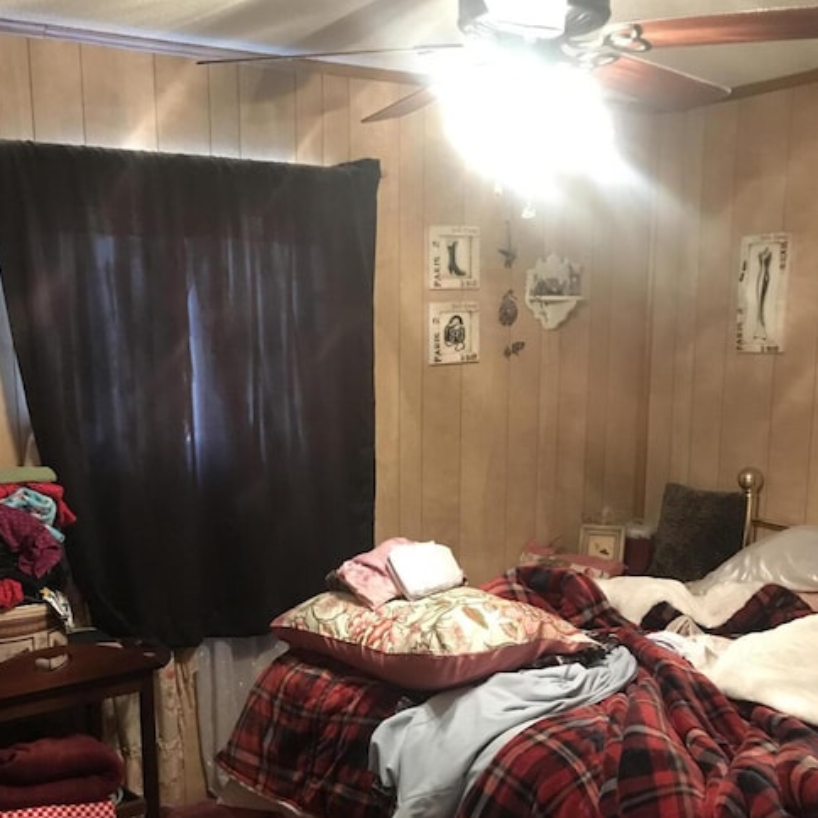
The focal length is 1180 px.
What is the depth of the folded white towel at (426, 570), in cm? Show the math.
Opposite edges: (388, 569), (462, 570)
Physical size ≈ 19.7 cm
Apparent size = √((462 − 388)² + (570 − 569)²) = 74 px
Depth = focal length × physical size / apparent size = 1180 × 19.7 / 74 = 314.1 cm
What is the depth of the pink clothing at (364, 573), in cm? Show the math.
Opposite edges: (329, 583), (412, 541)
Physical size ≈ 24.8 cm
Apparent size = √((412 − 329)² + (583 − 541)²) = 93 px
Depth = focal length × physical size / apparent size = 1180 × 24.8 / 93 = 314.7 cm
